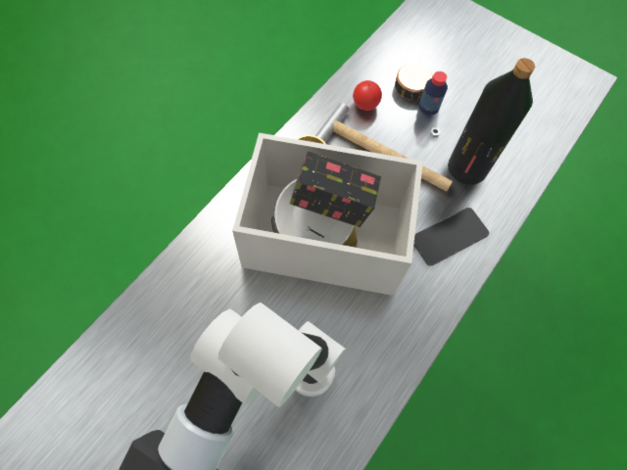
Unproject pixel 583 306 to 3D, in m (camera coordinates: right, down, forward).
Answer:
(1.021, 0.272, 1.956)

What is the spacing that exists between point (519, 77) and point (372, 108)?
0.367 m

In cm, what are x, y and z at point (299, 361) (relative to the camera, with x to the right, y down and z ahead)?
(-1.2, 10.4, 42.5)

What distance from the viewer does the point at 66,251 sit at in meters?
1.983

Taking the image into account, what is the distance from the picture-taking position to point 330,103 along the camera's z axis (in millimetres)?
1184

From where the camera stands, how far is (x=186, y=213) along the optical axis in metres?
2.065

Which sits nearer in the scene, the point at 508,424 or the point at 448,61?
the point at 448,61

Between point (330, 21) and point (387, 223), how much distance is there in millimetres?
1791

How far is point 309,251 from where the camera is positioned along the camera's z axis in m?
0.875

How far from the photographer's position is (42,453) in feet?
2.828

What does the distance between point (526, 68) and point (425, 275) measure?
1.353 ft

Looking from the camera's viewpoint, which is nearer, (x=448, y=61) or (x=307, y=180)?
(x=307, y=180)

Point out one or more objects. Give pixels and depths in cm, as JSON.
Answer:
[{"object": "hammer", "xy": [371, 144], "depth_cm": 111.2}, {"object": "box", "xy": [335, 189], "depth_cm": 85.9}, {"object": "can", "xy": [411, 80], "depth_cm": 117.5}, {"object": "phone", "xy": [450, 236], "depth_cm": 104.4}]

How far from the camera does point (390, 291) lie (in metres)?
0.978

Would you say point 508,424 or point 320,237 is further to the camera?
point 508,424

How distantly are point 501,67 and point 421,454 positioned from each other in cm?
123.6

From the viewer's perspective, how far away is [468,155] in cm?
102.5

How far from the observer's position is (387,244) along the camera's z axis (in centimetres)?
103.8
